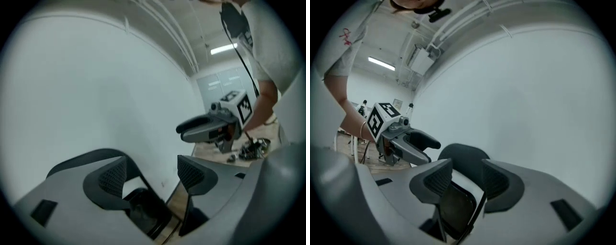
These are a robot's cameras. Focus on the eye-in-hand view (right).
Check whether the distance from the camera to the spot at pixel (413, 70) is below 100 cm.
No
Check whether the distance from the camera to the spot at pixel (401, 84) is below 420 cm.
Yes
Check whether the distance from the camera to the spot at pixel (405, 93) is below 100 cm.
No
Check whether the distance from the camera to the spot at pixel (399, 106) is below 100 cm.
No
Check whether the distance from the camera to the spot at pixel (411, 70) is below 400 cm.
Yes
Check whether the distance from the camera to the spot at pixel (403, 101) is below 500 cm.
Yes
